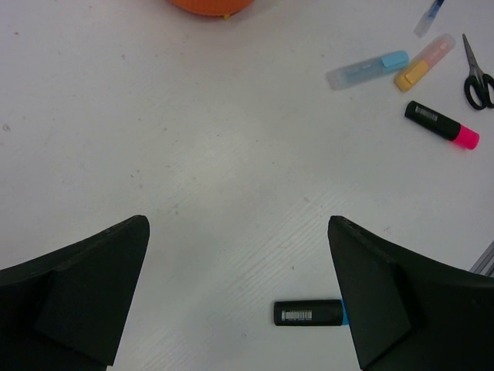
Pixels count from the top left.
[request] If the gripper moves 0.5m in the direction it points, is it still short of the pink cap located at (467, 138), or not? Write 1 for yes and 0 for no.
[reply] 0
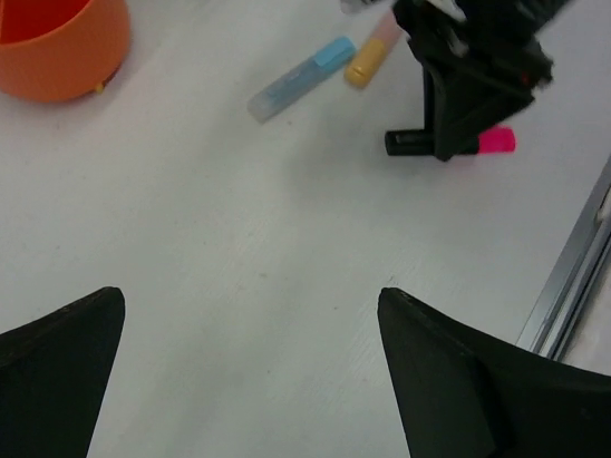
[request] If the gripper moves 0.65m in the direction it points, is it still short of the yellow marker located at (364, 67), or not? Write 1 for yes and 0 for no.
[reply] 0
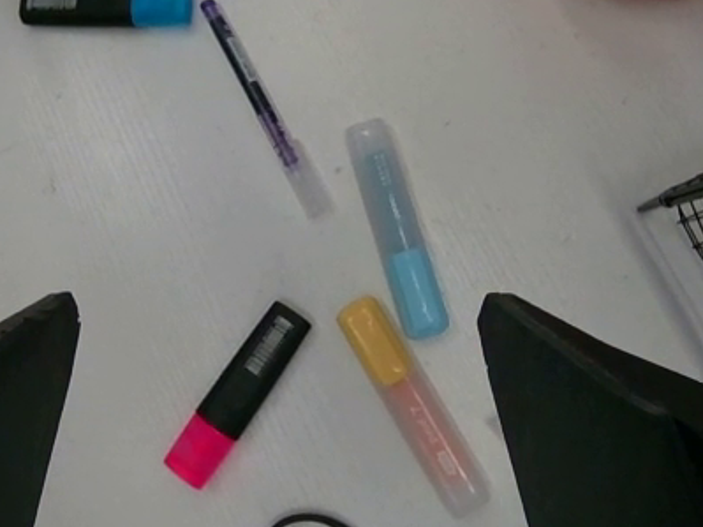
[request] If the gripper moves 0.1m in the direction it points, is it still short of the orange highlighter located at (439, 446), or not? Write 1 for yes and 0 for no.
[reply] 0
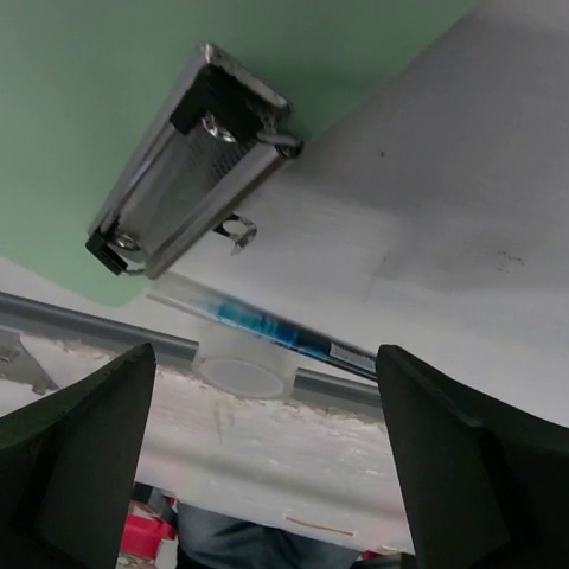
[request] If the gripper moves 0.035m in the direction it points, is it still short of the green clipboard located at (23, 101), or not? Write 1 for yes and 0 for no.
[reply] 1
